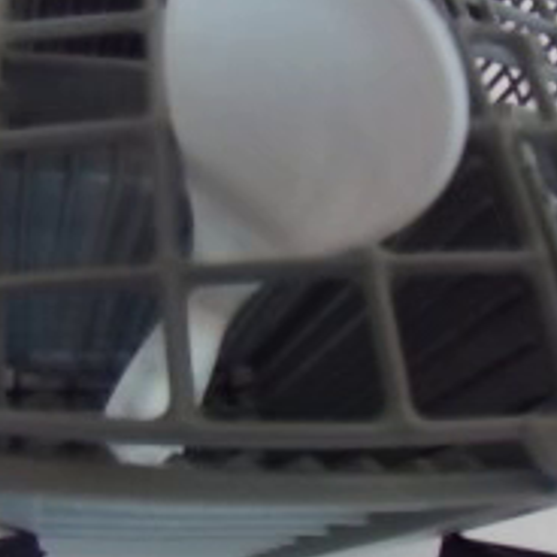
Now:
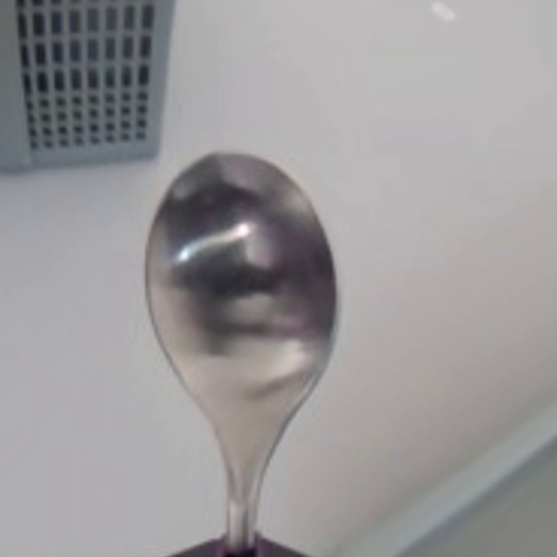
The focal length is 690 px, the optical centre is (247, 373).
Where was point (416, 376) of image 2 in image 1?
out of view
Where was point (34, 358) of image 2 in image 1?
out of view
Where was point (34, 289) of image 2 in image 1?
out of view
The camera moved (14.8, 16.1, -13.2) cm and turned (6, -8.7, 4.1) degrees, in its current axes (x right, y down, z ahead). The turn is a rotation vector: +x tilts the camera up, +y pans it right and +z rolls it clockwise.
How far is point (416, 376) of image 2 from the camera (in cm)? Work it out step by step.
Match in image 1: out of view, so can't triangulate
Estimated depth ≈ 28.7 cm
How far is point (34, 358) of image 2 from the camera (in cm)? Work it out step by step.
Match in image 1: out of view, so can't triangulate
Estimated depth ≈ 26.5 cm
